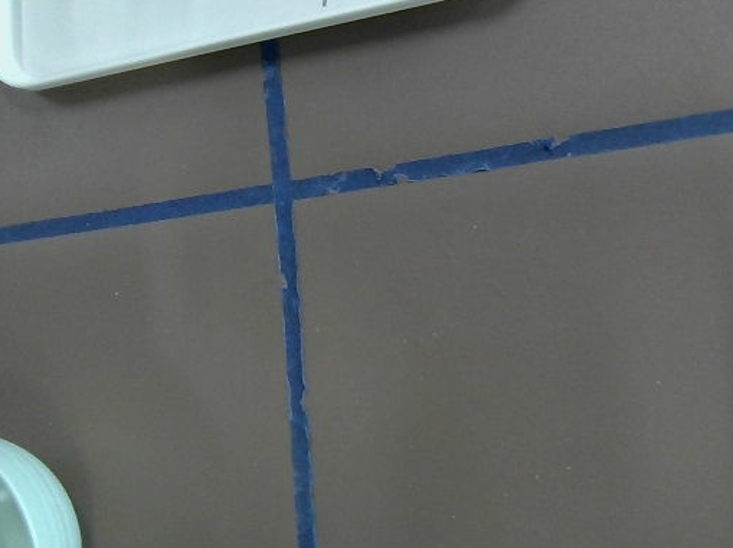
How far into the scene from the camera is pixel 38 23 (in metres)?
0.38

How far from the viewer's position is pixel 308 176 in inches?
12.97

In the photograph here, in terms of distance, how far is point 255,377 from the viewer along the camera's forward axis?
333 mm

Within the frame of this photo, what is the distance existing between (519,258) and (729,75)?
0.381ft

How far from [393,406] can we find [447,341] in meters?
0.04

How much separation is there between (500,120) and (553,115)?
0.02 meters

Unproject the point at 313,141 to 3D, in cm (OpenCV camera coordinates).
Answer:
(-2.6, -6.5, 33.0)

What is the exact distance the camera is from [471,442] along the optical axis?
298 millimetres

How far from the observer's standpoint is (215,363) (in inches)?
13.40

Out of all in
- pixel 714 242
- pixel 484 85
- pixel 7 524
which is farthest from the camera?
pixel 7 524

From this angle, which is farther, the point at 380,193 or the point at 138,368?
the point at 138,368

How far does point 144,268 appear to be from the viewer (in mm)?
356

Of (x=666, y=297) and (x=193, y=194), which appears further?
(x=193, y=194)

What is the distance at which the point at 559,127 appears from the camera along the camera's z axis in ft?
0.96

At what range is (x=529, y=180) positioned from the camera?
296mm

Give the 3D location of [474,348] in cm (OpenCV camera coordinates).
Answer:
(4.9, 3.4, 30.0)

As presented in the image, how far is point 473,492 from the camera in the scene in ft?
0.97

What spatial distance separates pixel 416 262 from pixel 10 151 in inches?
9.69

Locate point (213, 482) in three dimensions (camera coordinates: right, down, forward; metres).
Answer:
(-0.076, 0.104, 0.337)

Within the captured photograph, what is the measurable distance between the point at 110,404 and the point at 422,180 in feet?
0.66

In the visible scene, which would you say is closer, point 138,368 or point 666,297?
point 666,297

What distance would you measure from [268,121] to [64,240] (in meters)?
0.14

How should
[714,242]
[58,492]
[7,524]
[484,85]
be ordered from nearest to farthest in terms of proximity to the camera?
[714,242] → [484,85] → [58,492] → [7,524]
